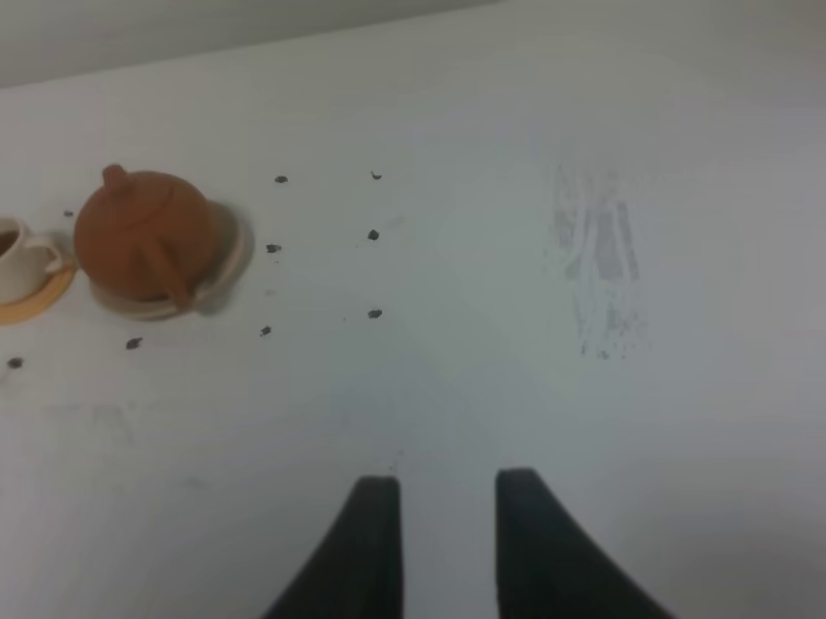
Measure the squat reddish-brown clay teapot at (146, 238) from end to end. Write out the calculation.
Actual span ≈ 8.3 cm
Opposite edges: (135, 300), (159, 173)
Span in the image = √((159 - 135)² + (300 - 173)²) = 129 px
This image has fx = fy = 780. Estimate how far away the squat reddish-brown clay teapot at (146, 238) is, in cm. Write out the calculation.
Distance = focal length · actual span / span in the image = 780 · 8.3 / 129 = 50.2 cm
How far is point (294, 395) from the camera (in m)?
0.45
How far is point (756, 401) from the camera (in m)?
0.39
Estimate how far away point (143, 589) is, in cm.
10.7
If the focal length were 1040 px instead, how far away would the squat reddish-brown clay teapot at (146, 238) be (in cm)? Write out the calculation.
Distance = focal length · actual span / span in the image = 1040 · 8.3 / 129 = 66.9 cm
